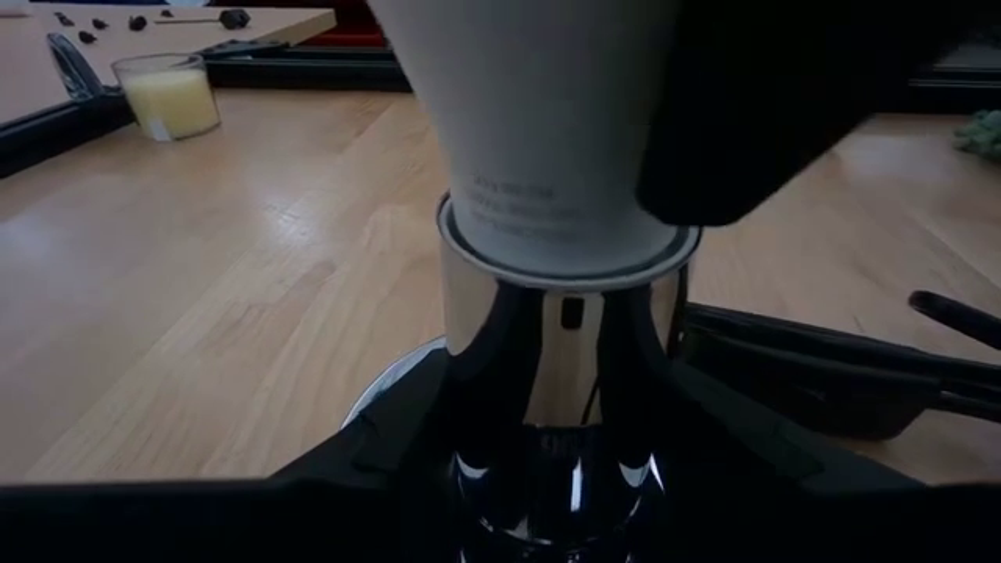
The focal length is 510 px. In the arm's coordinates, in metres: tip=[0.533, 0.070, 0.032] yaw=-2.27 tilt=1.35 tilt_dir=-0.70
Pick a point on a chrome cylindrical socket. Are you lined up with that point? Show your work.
Chrome cylindrical socket: pixel (559, 393)
Going straight down, the gripper lands at: (542, 486)
Offset right in the picture ≈ -0.002 m
Offset up in the picture ≈ -0.025 m, ignoring height (the point only appears above the landing spot because of the viewpoint)
Picture right, in the arm's axes = (cos(yaw), sin(yaw)) = (cos(-2.27), sin(-2.27)) = (-0.644, -0.765)
Picture up, in the arm's axes = (-sin(yaw), cos(yaw)) = (0.765, -0.644)
Move = offset right · picture right + offset up · picture up = -0.002 · (-0.644, -0.765) + (-0.025) · (0.765, -0.644) = (-0.018, 0.018) m
New position = tip + move = (0.533, 0.070) + (-0.018, 0.018) = (0.515, 0.088) m
Distance to move = √((-0.018)² + 0.018²) = 0.025 m
Lined up (within 0.02 m)? 0.025 ≥ 0.02, so no
